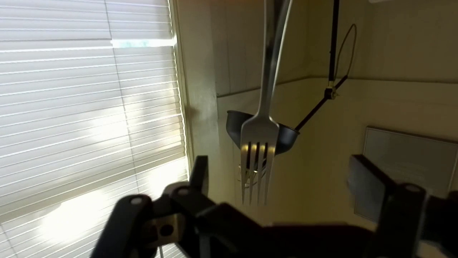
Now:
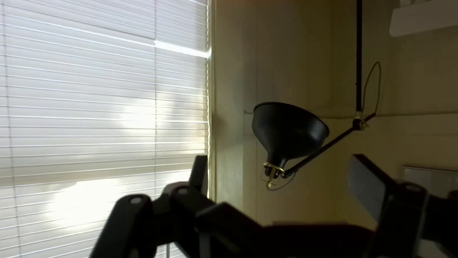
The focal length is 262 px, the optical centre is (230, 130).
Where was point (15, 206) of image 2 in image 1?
[8, 239]
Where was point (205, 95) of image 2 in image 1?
[175, 87]
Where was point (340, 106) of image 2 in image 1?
[314, 66]
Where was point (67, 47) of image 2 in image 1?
[11, 73]
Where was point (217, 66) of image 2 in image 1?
[185, 53]
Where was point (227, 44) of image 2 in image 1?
[193, 26]
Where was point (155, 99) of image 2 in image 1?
[123, 104]
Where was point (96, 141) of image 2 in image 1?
[70, 162]
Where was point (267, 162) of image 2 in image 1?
[241, 164]
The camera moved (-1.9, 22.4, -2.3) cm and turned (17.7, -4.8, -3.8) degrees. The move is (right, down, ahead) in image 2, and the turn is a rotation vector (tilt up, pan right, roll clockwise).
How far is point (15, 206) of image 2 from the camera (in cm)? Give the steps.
In image 1: (8, 239)
Lens distortion: small
Without the rotation = (8, 239) rotated by (-17.7, 4.8, 3.8) degrees = (-3, 321)
Disparity in y = 321 - 206 = 115 px
Pixels from centre = 321 - 130 = 191 px
Depth = (focal length * move down - pixels from centre * move ahead) / disparity = (262 * 22.4 - 191 * (-2.3)) / 115 = (5868.8 - (-439.3)) / 115 = 6308.1 / 115 = 54.9 cm
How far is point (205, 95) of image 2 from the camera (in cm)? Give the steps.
In image 1: (175, 87)
Lens distortion: small
Without the rotation = (175, 87) rotated by (-17.7, 4.8, 3.8) degrees = (198, 166)
Disparity in y = 166 - 95 = 71 px
Pixels from centre = 166 - 130 = 36 px
Depth = (focal length * move down - pixels from centre * move ahead) / disparity = (262 * 22.4 - 36 * (-2.3)) / 71 = (5868.8 - (-82.8)) / 71 = 5951.6 / 71 = 83.8 cm
